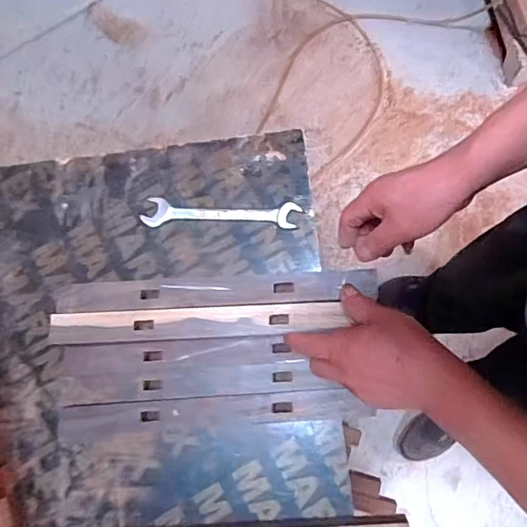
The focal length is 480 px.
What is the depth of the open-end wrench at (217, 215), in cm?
57.1
